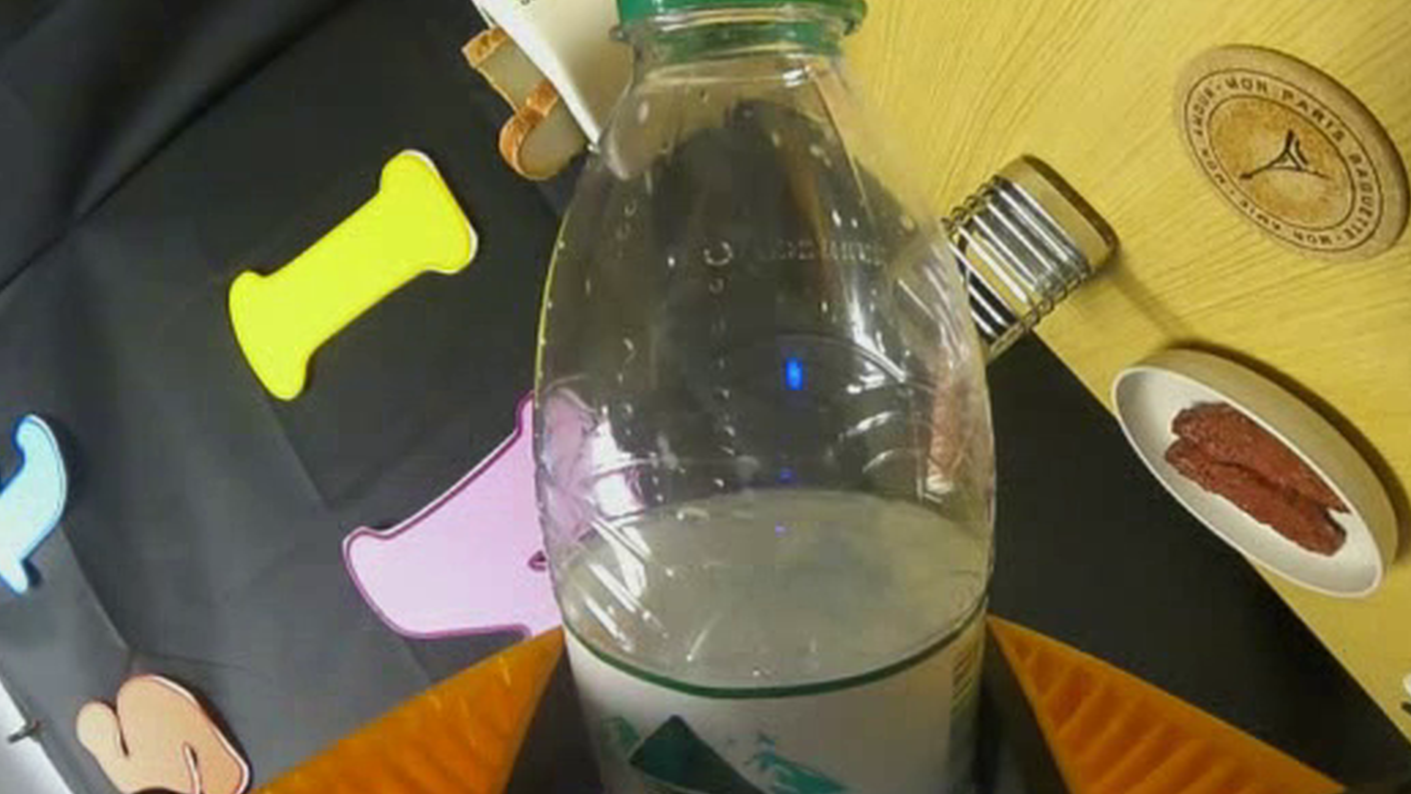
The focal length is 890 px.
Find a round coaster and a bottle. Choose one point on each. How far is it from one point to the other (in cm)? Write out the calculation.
Round coaster: at (1289, 151), depth ≈ 26.3 cm
Bottle: at (757, 356), depth ≈ 9.9 cm
Gap across the image ≈ 17.6 cm
Depth gap = 26.3 − 9.9 = 16.4 cm
Straight-line distance = √(gap across the image² + depth gap²) = √(17.6² + 16.4²) = 24.1 cm
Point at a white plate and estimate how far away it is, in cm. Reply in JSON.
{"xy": [1180, 377], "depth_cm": 43.0}
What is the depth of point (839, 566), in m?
0.099
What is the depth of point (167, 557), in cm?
75.6
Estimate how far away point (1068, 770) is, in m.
0.092
